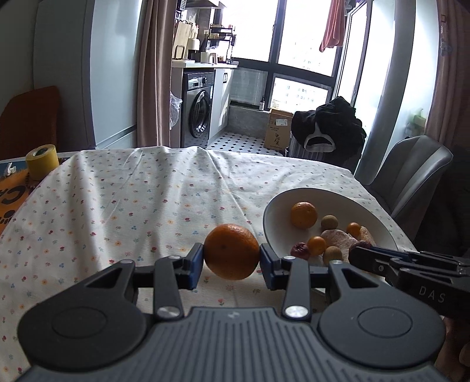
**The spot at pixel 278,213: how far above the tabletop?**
It's 2.7cm up.

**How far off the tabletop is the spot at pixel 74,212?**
Its height is 0.0cm.

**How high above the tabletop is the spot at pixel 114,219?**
Its height is 0.0cm.

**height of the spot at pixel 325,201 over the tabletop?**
It's 3.0cm up.

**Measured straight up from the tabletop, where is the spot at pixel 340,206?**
Its height is 2.9cm.

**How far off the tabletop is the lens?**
The camera is at 20.6cm.

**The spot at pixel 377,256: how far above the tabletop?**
Its height is 9.6cm.

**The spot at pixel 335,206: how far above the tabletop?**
Its height is 2.7cm.

